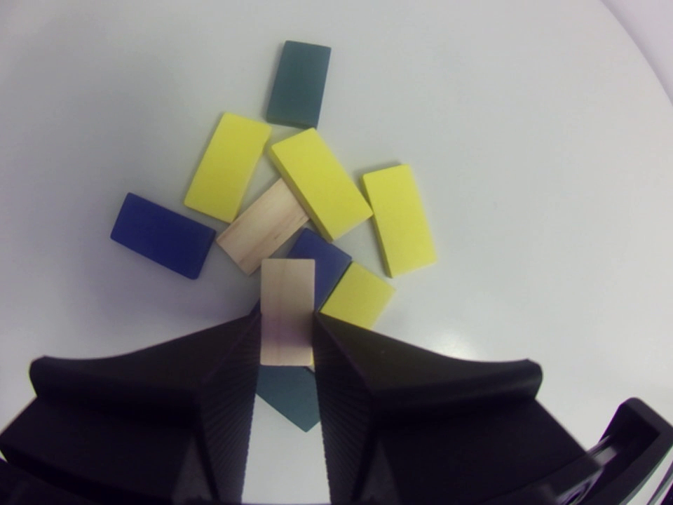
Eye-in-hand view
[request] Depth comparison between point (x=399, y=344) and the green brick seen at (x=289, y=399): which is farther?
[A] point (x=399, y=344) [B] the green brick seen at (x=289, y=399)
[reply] [B]
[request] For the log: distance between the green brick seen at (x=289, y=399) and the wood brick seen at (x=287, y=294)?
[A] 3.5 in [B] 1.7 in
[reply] [B]
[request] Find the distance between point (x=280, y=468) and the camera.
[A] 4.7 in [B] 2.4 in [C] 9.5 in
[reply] [A]
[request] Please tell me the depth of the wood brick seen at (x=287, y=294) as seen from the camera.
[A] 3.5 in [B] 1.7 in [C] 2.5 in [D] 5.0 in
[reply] [D]
